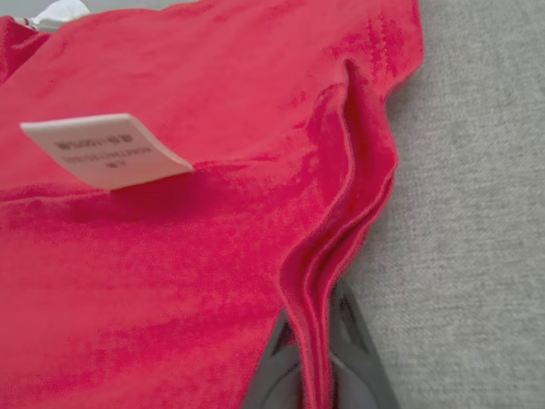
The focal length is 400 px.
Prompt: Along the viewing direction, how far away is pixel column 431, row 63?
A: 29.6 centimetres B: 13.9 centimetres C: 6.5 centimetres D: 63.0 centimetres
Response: B

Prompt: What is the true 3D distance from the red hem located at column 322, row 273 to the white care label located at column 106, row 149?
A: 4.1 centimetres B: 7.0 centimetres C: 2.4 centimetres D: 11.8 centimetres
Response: B

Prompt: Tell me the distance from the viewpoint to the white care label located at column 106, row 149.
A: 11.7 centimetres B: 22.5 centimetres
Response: A

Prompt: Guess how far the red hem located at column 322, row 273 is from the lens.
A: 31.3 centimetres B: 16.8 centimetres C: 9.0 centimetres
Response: C

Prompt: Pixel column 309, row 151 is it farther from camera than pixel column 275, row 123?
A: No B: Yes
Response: A

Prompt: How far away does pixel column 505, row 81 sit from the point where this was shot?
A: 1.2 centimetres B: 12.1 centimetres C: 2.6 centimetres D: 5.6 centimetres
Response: B

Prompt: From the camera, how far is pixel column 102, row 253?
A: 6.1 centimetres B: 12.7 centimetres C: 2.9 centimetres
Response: B

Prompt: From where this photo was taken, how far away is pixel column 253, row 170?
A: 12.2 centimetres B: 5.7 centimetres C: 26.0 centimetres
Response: A

